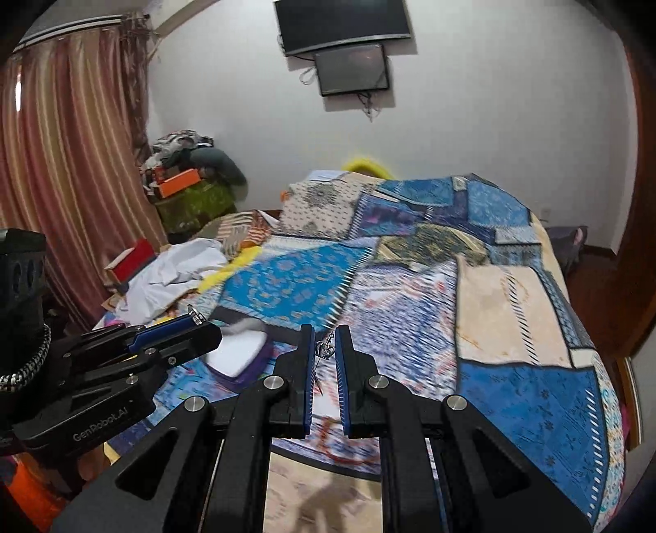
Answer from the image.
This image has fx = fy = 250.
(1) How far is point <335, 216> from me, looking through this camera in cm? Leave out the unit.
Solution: 68
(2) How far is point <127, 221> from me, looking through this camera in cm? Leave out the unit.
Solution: 143
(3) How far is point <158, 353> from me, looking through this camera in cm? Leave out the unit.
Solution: 11
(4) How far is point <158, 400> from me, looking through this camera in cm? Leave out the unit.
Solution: 26
